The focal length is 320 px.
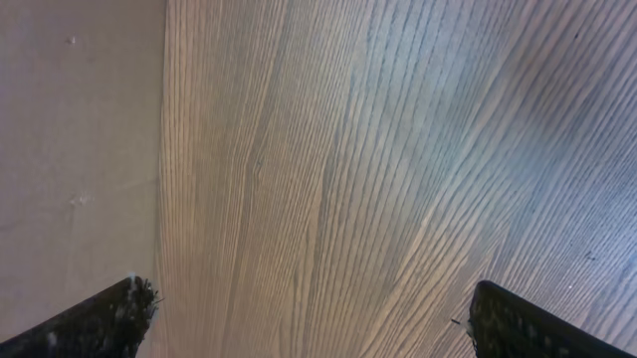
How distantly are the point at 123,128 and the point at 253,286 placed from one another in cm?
27.8

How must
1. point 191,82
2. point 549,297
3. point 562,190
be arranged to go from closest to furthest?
point 562,190 → point 549,297 → point 191,82

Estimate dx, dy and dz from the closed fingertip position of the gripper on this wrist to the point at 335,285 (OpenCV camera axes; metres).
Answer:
(0.026, 0.102, 0.315)

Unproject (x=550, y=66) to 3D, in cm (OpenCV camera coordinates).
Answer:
(18.9, -9.0, 25.7)

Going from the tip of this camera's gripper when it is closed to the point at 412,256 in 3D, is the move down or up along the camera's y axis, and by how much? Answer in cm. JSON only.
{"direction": "down", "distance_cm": 5.1}

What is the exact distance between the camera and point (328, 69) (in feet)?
1.089

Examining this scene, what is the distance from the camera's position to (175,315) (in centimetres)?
57.7

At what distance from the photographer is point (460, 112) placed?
0.964 ft

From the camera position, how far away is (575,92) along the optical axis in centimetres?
25.5

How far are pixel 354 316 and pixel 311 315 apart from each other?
0.213 ft

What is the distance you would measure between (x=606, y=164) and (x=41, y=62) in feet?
1.700

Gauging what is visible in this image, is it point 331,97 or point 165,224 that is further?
point 165,224

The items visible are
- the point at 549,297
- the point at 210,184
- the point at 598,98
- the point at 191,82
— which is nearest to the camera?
the point at 598,98

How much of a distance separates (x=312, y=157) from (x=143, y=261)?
364 mm

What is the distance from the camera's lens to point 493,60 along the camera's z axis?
0.892 feet

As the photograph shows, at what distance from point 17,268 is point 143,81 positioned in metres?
0.264

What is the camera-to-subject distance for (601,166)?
0.262 m

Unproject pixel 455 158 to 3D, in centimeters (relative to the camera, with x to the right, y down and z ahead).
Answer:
(13.3, -1.8, 30.7)

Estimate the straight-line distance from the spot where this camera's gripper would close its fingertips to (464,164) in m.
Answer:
0.258

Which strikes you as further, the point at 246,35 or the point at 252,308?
the point at 252,308

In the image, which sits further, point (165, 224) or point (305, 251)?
point (165, 224)

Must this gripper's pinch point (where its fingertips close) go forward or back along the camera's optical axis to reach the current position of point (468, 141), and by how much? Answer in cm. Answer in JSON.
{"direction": "forward", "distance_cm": 20.3}

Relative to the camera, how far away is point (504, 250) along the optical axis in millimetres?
313

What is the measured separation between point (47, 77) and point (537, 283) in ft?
1.726

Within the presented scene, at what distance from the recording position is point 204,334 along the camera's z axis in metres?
0.557

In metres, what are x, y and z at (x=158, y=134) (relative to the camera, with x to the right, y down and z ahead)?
(-0.224, -0.061, 0.459)

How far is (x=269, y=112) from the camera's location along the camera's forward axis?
376 mm
